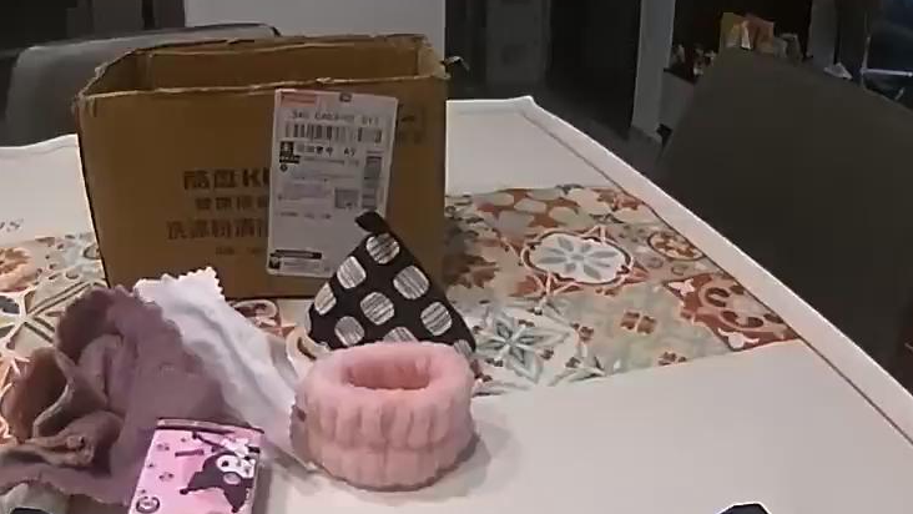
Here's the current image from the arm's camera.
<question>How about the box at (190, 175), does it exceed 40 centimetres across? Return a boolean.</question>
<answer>False</answer>
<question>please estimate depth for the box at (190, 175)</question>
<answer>Maybe 46.0 centimetres.</answer>
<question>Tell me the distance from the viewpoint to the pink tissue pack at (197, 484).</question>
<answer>Looks like 31.6 centimetres.</answer>
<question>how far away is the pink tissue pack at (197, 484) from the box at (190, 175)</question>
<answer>They're about 21.4 centimetres apart.</answer>
